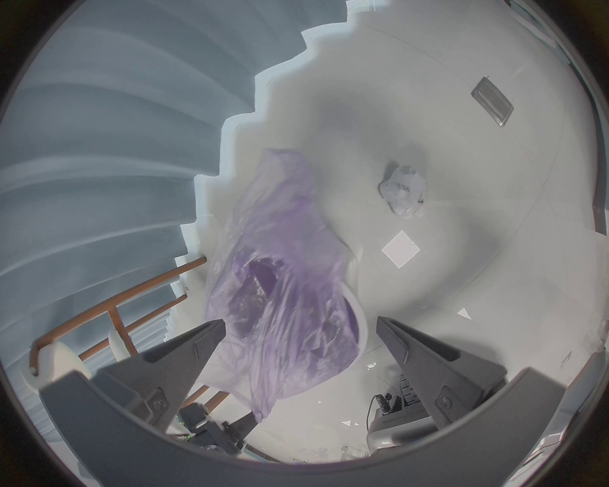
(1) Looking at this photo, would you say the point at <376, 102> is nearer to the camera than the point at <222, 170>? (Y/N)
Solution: Y
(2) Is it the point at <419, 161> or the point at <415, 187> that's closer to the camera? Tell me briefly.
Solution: The point at <415, 187>.
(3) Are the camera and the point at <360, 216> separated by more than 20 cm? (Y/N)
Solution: Y
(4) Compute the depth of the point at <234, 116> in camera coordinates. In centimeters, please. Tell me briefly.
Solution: Roughly 39.7 cm.
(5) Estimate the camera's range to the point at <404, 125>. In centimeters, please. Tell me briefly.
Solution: 28.2 cm from the camera.
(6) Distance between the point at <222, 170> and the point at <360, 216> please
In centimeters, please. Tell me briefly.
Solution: Approximately 43.5 cm.
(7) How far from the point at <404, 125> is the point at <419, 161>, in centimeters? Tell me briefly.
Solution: approx 9.0 cm
